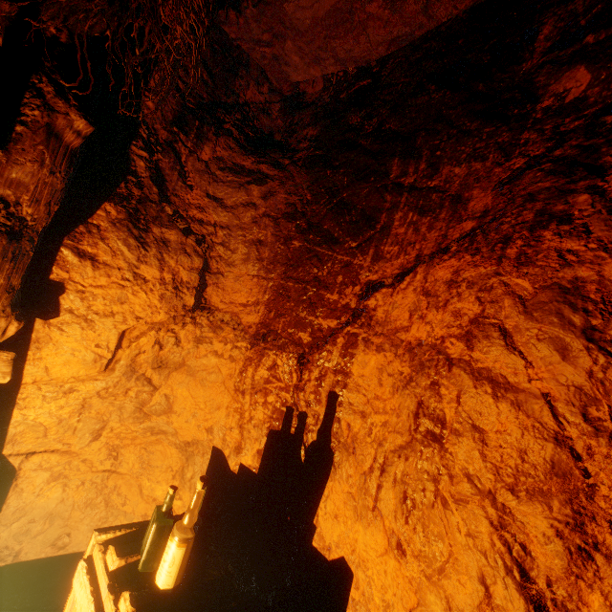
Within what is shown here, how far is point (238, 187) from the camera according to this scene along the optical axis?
262 centimetres

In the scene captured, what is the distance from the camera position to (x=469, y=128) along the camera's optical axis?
5.89 ft

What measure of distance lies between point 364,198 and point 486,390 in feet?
5.12

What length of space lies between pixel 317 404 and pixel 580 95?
2049mm

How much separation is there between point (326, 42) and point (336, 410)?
108 inches

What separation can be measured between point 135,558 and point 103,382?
1206mm

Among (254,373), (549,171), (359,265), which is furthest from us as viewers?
(254,373)

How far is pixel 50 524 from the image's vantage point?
229 centimetres

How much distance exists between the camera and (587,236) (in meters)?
1.10

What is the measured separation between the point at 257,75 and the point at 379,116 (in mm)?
1362

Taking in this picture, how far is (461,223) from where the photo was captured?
161 cm

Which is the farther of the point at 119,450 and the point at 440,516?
the point at 119,450

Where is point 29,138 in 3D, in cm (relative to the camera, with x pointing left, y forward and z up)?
(111, 122, 67)

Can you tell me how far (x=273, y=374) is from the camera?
2.19m

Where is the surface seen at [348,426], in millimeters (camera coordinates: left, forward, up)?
(-253, 1816, -712)

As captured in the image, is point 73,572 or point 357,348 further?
point 73,572

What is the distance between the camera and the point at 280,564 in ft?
6.03

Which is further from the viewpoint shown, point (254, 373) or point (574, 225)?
point (254, 373)

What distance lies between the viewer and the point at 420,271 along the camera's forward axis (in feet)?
5.56

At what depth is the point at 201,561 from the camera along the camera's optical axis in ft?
4.60

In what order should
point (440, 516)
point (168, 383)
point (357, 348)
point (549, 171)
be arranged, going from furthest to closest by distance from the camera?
point (168, 383) → point (357, 348) → point (549, 171) → point (440, 516)

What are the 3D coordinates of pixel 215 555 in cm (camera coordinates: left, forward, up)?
(50, 169, -137)

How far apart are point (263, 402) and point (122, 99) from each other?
91.5 inches
